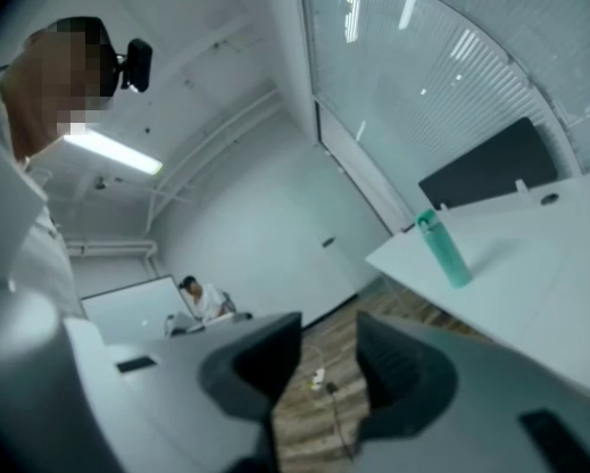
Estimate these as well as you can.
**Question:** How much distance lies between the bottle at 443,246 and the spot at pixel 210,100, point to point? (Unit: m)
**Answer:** around 3.28 m

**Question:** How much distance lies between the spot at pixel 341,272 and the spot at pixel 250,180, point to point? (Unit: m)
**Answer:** around 2.21 m

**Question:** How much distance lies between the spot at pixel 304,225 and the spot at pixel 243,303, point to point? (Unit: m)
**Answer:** around 1.74 m

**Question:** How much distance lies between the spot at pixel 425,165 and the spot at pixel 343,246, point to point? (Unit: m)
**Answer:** around 1.74 m

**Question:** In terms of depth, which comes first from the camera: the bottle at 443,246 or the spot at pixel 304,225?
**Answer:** the bottle at 443,246

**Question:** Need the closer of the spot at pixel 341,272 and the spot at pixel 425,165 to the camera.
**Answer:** the spot at pixel 425,165

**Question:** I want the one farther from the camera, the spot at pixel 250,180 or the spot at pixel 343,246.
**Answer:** the spot at pixel 250,180

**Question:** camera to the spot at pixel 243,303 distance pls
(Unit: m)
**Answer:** around 2.95 m

